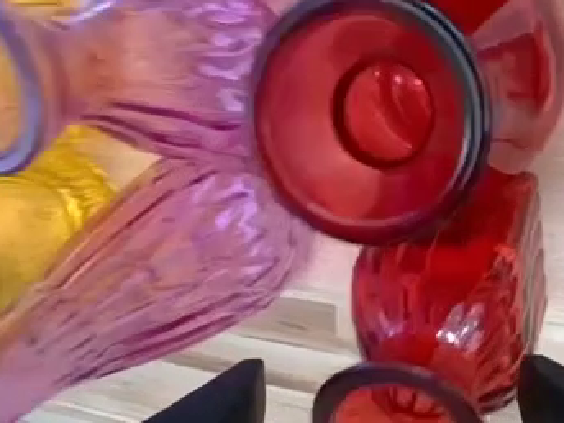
Q1. The pink vase near (181, 263) is how far from the camera? Answer in a sentence.
A1. The pink vase near (181, 263) lies at roughly 0.162 meters from the camera.

Q2. Determine whether the pink vase near (181, 263) is positioned to the right of the gripper in the frame. Reply YES or NO.
A2. NO.

